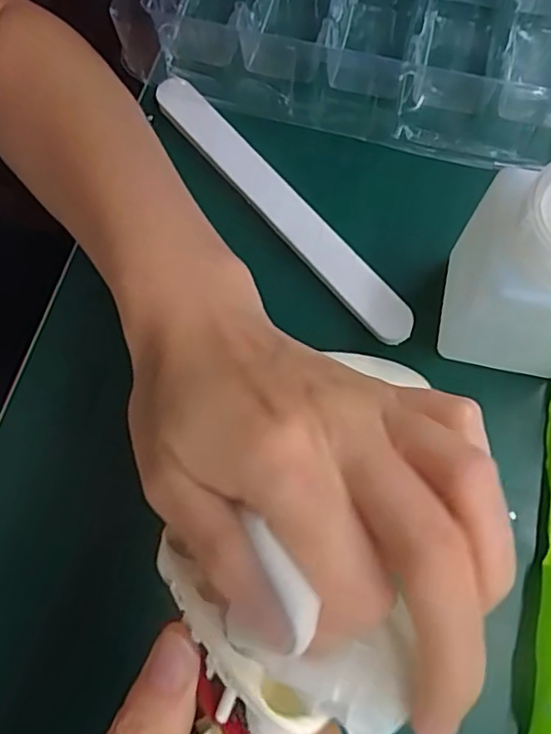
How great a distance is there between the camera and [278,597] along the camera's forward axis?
13.9 centimetres

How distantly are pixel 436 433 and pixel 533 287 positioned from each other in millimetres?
67

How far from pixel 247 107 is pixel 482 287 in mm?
157

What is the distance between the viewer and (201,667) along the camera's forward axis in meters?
0.16

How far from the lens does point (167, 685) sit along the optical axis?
162 mm

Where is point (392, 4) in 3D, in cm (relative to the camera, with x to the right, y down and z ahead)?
(6.3, -19.5, 31.1)

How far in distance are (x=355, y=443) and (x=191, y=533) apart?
1.75 inches

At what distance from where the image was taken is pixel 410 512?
0.14 meters

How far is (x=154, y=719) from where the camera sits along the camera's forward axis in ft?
0.53

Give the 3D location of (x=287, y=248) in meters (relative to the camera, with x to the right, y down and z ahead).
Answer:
(0.006, -0.056, 0.284)

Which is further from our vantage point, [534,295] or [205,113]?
[205,113]

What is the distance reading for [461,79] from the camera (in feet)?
0.87

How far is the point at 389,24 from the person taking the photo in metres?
0.31

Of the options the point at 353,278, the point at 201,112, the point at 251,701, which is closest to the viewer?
the point at 251,701

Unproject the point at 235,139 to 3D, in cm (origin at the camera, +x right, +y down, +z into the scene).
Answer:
(-1.9, -11.1, 29.3)

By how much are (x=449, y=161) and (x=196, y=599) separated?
22.0 centimetres

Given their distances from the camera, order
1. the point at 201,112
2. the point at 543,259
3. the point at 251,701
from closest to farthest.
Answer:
the point at 251,701, the point at 543,259, the point at 201,112

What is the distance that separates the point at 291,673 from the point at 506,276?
0.13 metres

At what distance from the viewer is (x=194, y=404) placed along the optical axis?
0.539ft

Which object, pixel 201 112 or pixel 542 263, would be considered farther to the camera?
pixel 201 112

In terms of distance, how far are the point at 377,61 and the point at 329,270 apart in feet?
0.33

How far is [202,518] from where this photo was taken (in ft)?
0.50

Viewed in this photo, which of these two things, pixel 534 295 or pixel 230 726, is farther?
pixel 534 295
